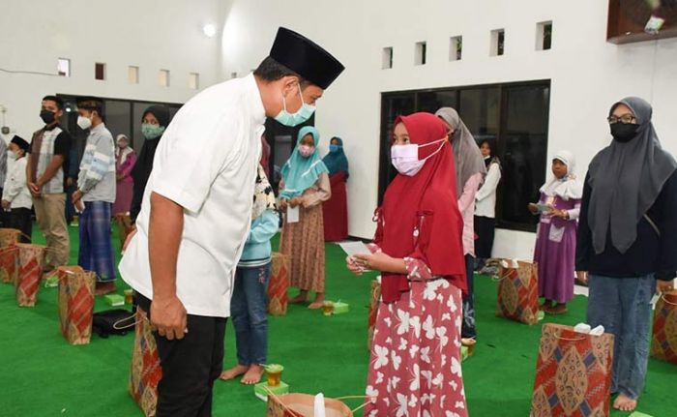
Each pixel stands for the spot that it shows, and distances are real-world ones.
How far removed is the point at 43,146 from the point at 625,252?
476 centimetres

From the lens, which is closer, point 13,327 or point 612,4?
point 13,327

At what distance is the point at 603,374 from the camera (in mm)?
2639

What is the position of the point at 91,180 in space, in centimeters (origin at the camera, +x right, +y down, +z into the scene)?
(-192, -22, 470)

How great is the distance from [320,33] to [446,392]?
7.79 metres

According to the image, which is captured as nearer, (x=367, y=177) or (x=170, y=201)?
(x=170, y=201)

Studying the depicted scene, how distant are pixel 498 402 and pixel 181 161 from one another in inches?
91.0

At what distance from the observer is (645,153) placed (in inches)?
113

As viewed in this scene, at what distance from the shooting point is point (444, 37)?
24.6 feet

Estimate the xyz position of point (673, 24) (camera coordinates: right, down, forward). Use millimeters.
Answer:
(2874, -1576, 5195)

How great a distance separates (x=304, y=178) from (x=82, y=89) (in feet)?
22.7

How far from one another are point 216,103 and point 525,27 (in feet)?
19.2

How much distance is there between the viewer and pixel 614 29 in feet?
18.5

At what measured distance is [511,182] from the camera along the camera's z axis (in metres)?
7.04

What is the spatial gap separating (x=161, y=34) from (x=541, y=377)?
993 cm

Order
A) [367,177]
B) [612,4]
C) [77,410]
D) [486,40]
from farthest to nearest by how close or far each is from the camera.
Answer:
[367,177] > [486,40] > [612,4] > [77,410]

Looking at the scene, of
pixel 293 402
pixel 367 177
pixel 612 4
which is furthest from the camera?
pixel 367 177

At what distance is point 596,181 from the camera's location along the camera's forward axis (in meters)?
3.01

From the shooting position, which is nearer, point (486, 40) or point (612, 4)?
point (612, 4)

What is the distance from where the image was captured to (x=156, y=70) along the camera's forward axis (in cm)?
1096

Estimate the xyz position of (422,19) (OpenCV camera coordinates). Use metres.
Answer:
(1.08, -2.42, 7.79)

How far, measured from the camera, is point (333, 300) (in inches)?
206

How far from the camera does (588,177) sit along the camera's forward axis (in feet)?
10.2
